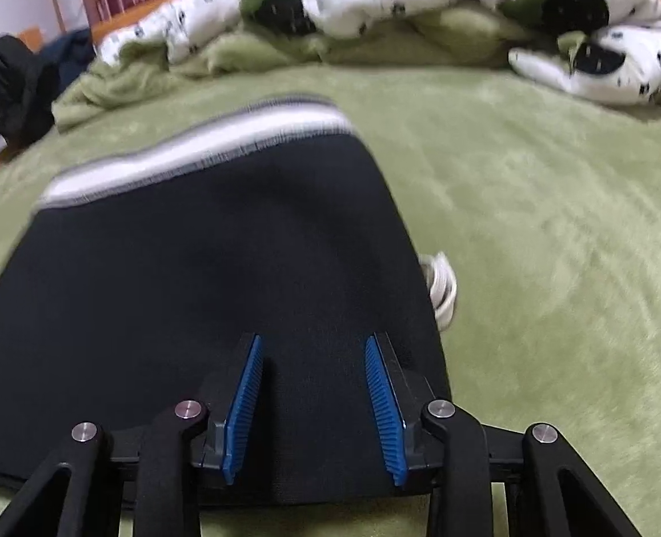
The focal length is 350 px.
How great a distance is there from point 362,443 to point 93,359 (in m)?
0.14

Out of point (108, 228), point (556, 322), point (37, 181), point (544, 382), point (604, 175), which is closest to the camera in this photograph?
point (544, 382)

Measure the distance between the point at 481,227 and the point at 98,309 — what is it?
246 millimetres

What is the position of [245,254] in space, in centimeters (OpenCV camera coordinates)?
(-4.2, -0.7, 17.2)

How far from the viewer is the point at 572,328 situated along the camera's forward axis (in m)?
0.16

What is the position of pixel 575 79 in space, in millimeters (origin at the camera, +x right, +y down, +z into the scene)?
(388, -287, 392)

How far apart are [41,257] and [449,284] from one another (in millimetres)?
280

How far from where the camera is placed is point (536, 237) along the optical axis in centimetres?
21.2

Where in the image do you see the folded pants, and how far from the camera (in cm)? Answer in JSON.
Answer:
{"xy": [205, 321], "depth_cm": 15.3}

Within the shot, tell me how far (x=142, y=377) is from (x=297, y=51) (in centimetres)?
68.1

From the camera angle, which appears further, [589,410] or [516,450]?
[589,410]

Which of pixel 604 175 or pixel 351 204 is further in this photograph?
pixel 604 175

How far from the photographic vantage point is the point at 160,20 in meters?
0.58

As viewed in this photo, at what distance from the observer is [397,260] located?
15.7 cm

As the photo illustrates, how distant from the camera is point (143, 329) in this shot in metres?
0.15

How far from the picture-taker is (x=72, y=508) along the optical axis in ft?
0.13

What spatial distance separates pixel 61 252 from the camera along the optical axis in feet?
0.65

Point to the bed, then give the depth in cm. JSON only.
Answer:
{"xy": [565, 264], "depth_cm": 19.0}

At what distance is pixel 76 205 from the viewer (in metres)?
0.23
